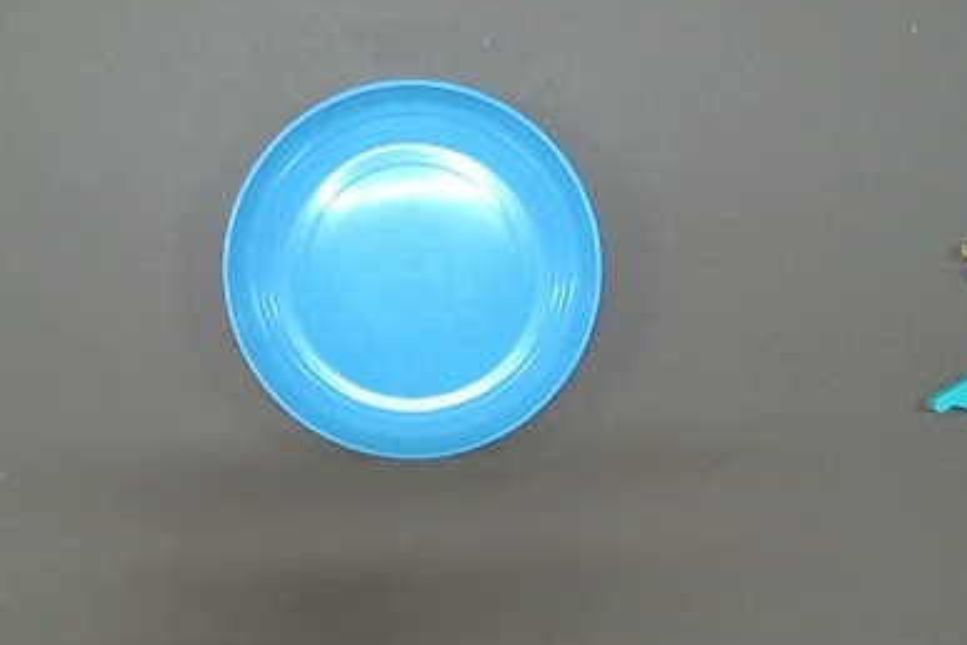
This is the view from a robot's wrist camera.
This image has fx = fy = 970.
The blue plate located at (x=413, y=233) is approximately 198 mm in width.
